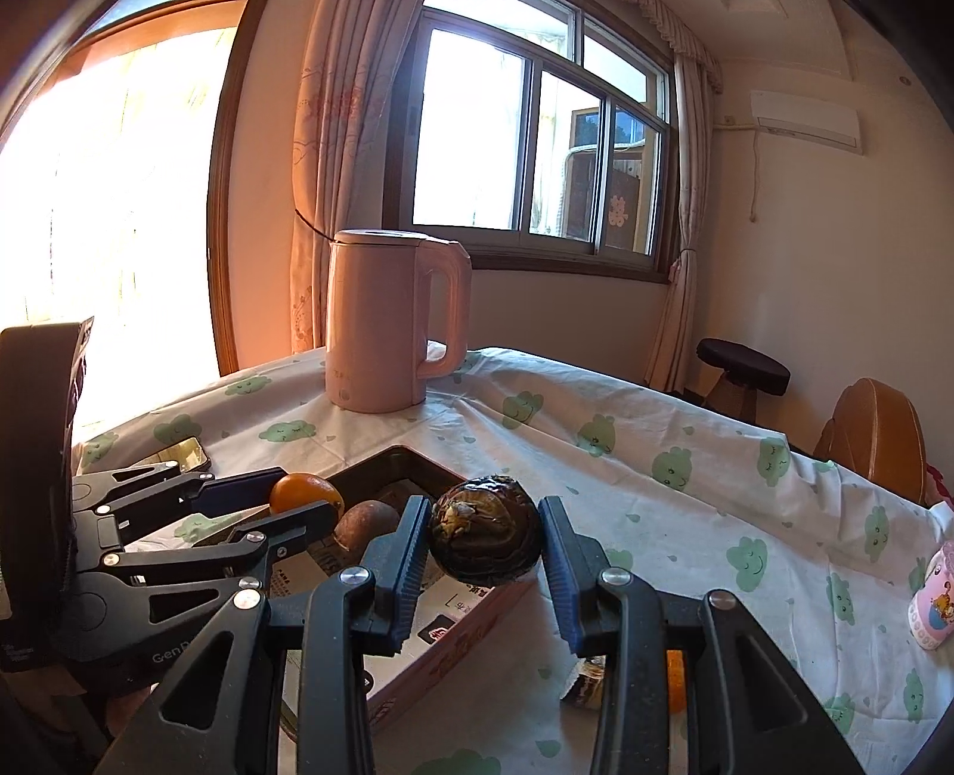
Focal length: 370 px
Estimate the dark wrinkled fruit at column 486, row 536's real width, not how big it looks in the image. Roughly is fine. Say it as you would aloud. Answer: three centimetres
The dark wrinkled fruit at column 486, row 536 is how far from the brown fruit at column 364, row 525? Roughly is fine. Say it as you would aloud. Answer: fifteen centimetres
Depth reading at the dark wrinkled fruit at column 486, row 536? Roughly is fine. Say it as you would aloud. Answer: ten centimetres
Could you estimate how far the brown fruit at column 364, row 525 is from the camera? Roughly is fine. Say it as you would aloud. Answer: twenty-two centimetres
